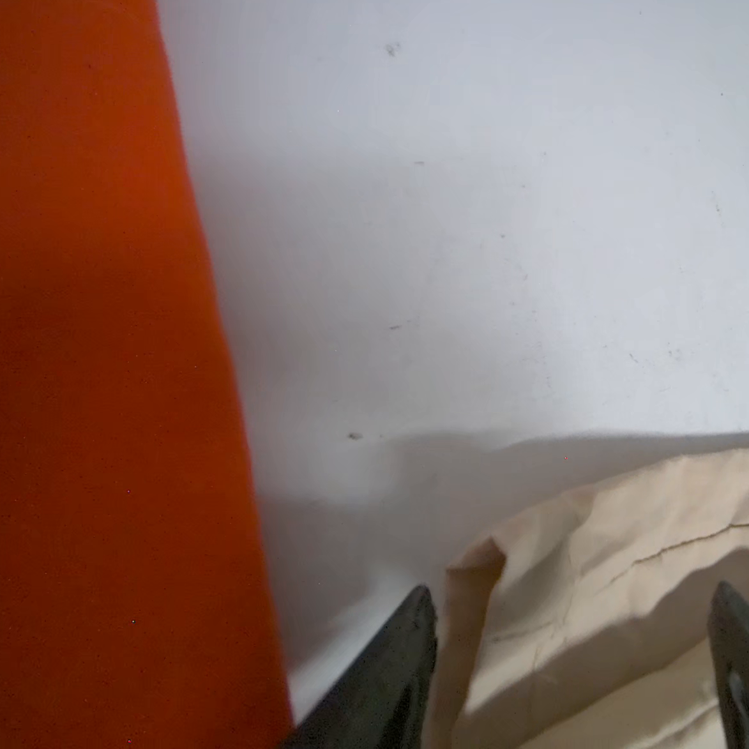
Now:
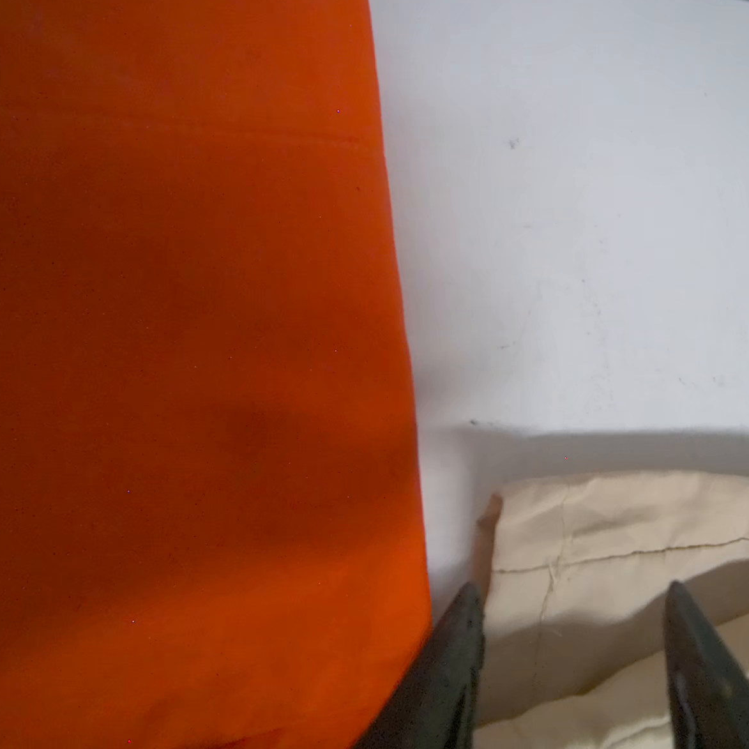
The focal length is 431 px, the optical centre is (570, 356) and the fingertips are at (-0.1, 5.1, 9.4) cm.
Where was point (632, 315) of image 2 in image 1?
[568, 279]
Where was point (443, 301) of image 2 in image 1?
[296, 265]
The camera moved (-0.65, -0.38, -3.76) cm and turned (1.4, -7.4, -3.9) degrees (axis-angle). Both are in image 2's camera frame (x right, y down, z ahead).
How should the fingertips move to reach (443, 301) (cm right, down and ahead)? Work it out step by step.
Same point in image 1: (296, 265)
Lens distortion: small
With the camera's turn undone = (296, 265) rotated by (-1.4, 7.4, 3.9) degrees = (375, 266)
Disparity in x = 375 - 443 = -68 px
Pixels from centre = 375 - 570 = -195 px
Depth = (focal length · move right - pixels from centre · move ahead) / disparity = (431 · (-0.65) - (-195) · (-3.76)) / (-68) = (-280.15 - 733.2) / (-68) = -1013.35 / (-68) = 14.9 cm
Right of the camera = (x - centre x) · depth / focal length = (443 - 570) · 14.9 / 431 = -4.4 cm
Down from the camera = (y - centre y) · depth / focal length = (301 - 356) · 14.9 / 431 = -1.9 cm
Offset = (right, down, depth) - fingertips = (-4.4, -1.9, 14.9) - (-0.1, 5.1, 9.4) = (-4.3, -7.0, 5.5) cm
Would the fingertips close on that exact spot? no
